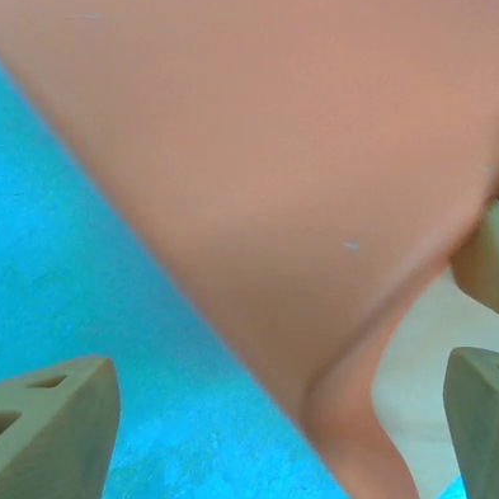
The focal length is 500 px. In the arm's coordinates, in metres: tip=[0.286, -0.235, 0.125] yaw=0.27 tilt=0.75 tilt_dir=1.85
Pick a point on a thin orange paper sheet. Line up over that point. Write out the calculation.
Thin orange paper sheet: pixel (301, 81)
Where the gripper would land: (285, 368)
Gap right in the picture ~ 0.005 m
Gap up in the picture ~ 0.086 m
Picture right, in the arm's axes = (cos(yaw), sin(yaw)) = (cos(0.27), sin(0.27)) = (0.964, 0.267)
Picture up, in the arm's axes = (-sin(yaw), cos(yaw)) = (-0.267, 0.964)
Move = gap right * picture right + gap up * picture up = 0.005 * (0.964, 0.267) + 0.086 * (-0.267, 0.964) = (-0.018, 0.084) m
New position = tip + move = (0.286, -0.235) + (-0.018, 0.084) = (0.268, -0.151) m
Distance to move = sqrt((-0.018)**2 + 0.084**2) = 0.086 m
Lined up before moving (within 0.02 m)? 0.086 >= 0.02, so no
